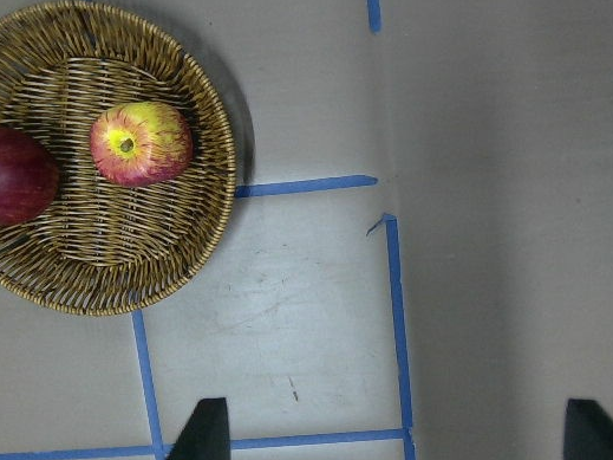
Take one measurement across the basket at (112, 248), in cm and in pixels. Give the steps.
Actual size ≈ 24.3 cm
Edges: (97, 4), (97, 315)
Apparent size = 315 - 4 = 311 px
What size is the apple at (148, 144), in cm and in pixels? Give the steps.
Actual size ≈ 7.3 cm
Edges: (90, 144), (191, 144)
Apparent size = 191 - 90 = 101 px
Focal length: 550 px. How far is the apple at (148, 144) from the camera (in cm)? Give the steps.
Depth = focal length * actual size / apparent size = 550 * 7.3 / 101 = 39.8 cm
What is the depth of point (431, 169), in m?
0.461
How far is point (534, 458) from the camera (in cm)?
50.1
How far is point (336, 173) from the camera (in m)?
0.465
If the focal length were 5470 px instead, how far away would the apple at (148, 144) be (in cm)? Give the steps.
Depth = focal length * actual size / apparent size = 5470 * 7.3 / 101 = 395.4 cm
